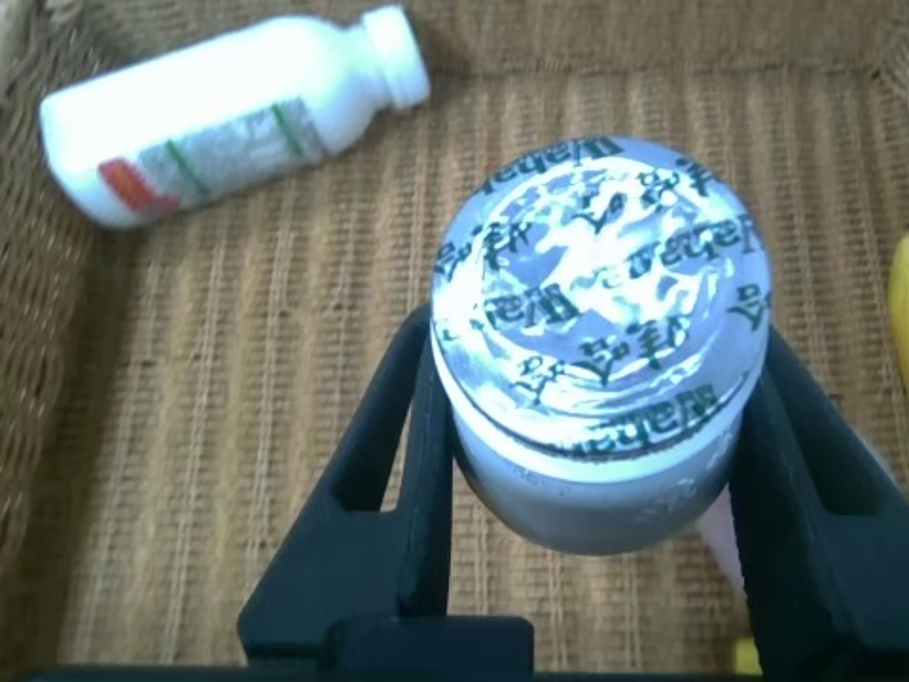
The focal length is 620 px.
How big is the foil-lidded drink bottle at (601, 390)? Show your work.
Physical size ≈ 6.4 cm
Edge pixels: (601, 137), (601, 552)
Size in the image = 552 - 137 = 415 px
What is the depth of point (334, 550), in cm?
7.2
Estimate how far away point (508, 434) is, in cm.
8.1
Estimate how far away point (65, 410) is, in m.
0.25
